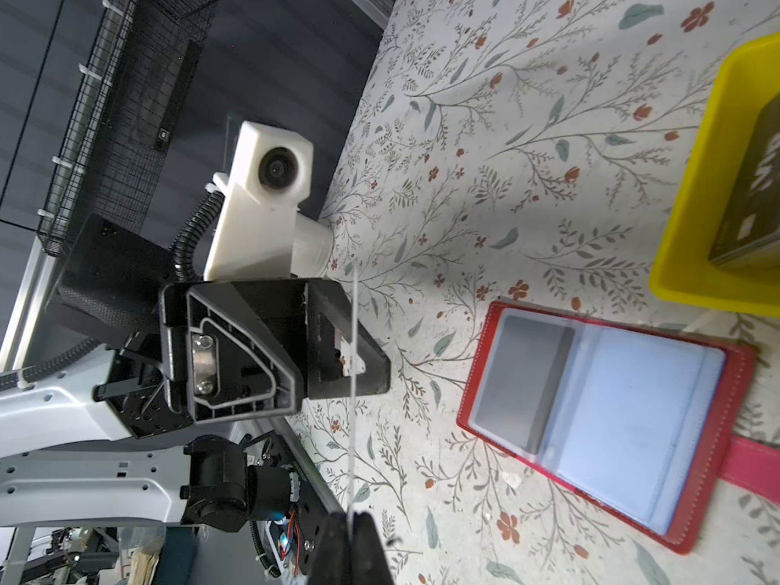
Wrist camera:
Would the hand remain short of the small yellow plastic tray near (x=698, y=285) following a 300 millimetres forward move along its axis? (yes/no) No
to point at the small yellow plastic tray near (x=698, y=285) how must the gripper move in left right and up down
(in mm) Right by 179 millimetres, then up by 18 millimetres
